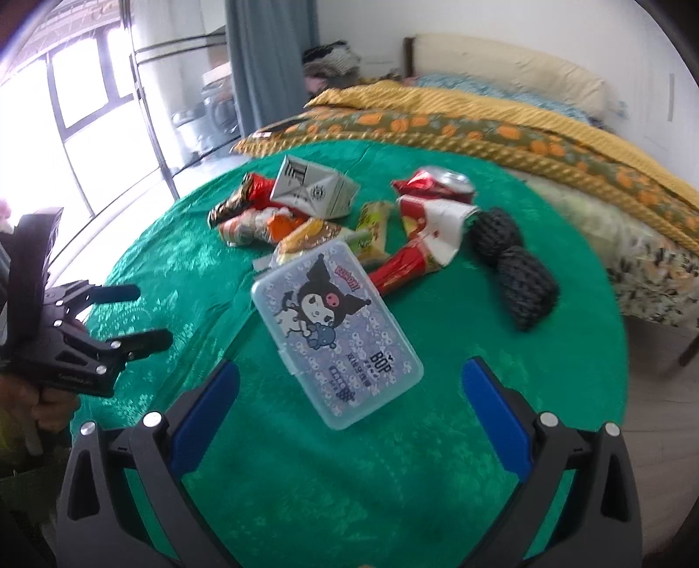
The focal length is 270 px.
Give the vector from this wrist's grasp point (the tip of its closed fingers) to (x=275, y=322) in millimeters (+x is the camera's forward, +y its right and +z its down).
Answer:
(4, -39, -19)

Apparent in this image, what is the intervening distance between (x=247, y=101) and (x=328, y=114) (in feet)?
4.157

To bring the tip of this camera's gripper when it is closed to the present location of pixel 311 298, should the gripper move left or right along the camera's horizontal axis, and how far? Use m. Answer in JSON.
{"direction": "left", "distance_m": 0.021}

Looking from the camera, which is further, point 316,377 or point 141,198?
point 141,198

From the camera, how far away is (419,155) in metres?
0.420

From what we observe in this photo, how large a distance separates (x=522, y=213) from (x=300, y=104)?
1.850m

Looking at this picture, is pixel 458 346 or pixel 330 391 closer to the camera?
pixel 330 391

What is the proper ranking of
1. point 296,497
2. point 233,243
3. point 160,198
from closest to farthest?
point 296,497 → point 233,243 → point 160,198

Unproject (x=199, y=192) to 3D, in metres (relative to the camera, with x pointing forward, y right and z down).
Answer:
(0.419, -0.278, -0.177)

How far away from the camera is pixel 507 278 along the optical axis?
18.1 cm

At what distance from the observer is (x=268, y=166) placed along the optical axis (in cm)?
45.7

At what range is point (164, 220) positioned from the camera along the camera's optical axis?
0.366 metres

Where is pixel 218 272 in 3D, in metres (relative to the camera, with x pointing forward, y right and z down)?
(0.251, -0.134, -0.016)

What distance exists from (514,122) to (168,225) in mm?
947

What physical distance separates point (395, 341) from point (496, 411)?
0.213 feet

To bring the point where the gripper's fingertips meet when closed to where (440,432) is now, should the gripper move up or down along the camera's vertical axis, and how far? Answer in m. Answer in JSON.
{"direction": "down", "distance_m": 0.048}

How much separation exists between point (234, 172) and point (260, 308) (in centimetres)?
44.2

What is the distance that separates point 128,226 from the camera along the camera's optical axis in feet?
5.809

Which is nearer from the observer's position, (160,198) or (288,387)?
(288,387)

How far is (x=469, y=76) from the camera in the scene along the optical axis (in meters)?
1.440

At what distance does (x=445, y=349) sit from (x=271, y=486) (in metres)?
0.143

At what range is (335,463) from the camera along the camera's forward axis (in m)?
0.129

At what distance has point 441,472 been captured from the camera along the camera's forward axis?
0.388ft

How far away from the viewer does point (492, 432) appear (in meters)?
0.079

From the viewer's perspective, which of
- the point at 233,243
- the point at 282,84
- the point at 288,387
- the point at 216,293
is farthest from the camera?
the point at 282,84

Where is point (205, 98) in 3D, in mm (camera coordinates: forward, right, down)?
(1908, -1453, -1910)

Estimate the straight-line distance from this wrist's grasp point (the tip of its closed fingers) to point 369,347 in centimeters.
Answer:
1.2
